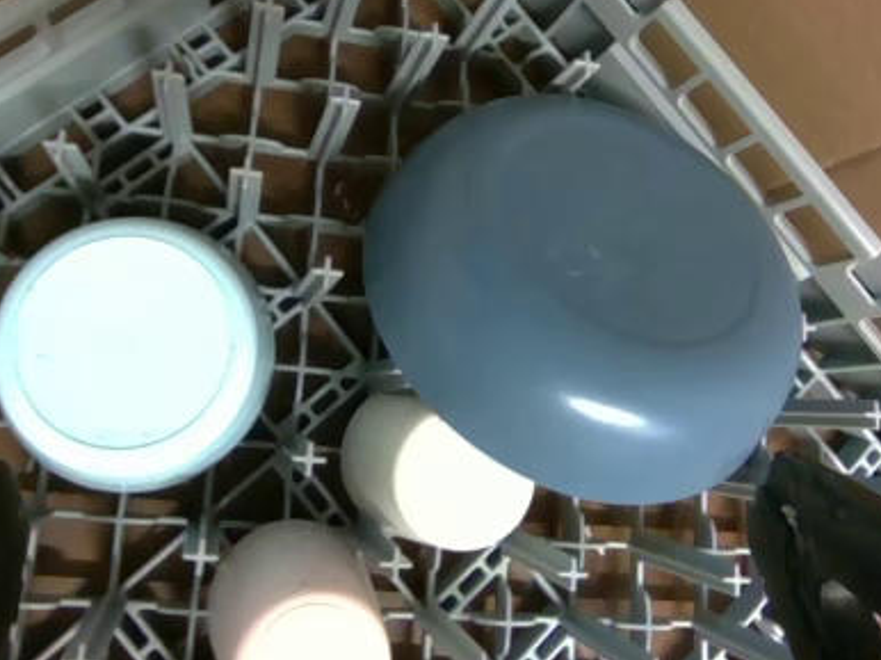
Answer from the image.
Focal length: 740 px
The range from the camera to the light blue bowl is 11 inches.
The light blue bowl is approximately 4 inches in width.
